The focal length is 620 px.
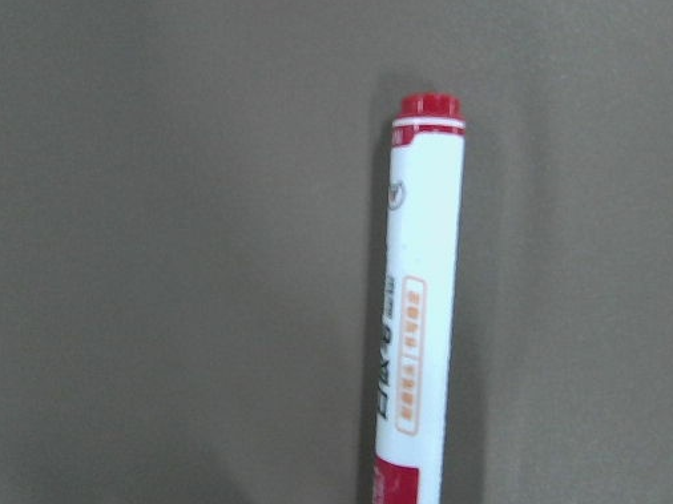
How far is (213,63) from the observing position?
0.143m

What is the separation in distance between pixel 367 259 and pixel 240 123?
4.4 centimetres

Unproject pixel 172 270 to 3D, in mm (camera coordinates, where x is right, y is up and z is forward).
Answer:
(-39, -4, 146)

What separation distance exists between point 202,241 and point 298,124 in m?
0.036

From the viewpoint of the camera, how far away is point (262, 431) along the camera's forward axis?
14.9cm

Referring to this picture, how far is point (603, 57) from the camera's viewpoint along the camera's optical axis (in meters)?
0.144

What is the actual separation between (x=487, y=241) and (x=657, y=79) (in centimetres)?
5.4

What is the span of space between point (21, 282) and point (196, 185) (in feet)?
0.159

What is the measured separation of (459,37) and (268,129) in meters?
0.049

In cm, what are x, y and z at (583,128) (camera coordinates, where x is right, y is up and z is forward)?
(5.7, 2.9, 14.5)

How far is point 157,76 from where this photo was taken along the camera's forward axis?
0.470 ft

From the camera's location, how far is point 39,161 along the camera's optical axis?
0.473ft

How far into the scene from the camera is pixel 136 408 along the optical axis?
148 mm

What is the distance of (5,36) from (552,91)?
0.420 ft

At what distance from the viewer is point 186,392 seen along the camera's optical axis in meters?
0.148

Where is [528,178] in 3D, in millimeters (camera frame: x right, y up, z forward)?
(45, 17, 145)

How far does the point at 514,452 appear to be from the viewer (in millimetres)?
149

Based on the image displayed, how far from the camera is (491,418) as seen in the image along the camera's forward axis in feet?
0.488
